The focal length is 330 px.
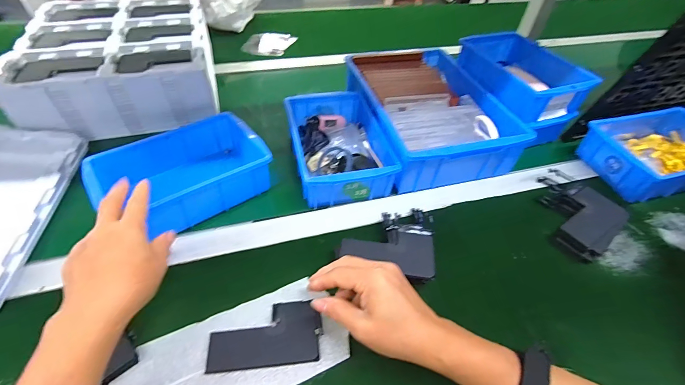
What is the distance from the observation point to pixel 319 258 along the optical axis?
16.12 inches

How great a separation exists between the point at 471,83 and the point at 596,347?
42.7 cm

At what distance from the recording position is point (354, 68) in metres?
0.587

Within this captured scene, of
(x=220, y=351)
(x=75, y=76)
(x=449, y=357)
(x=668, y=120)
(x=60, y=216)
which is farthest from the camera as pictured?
(x=668, y=120)

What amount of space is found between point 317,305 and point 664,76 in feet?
2.167

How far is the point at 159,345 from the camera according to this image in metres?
0.331

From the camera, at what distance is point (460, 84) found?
0.611 m

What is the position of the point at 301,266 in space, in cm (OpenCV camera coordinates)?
(-5.0, 9.0, 40.5)

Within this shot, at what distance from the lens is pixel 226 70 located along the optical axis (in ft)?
2.417

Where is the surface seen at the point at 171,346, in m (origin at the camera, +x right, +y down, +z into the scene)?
(-0.170, 0.153, 0.332)

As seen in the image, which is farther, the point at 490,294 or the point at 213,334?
the point at 490,294

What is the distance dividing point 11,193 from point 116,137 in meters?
0.159

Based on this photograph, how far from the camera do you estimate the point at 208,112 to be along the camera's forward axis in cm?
56.7

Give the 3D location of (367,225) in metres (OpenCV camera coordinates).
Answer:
(0.033, 0.044, 0.447)

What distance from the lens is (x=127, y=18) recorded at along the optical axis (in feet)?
2.057

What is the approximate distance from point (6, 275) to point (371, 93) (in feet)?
1.646

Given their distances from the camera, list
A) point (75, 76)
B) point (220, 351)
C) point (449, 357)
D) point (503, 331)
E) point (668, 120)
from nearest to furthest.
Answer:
point (449, 357)
point (220, 351)
point (503, 331)
point (75, 76)
point (668, 120)

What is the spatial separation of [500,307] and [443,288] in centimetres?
6.8

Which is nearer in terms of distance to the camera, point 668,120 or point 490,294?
point 490,294

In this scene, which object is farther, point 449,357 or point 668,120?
point 668,120

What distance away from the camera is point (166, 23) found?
0.636 m

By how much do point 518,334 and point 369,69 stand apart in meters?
0.542

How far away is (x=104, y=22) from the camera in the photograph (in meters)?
0.609
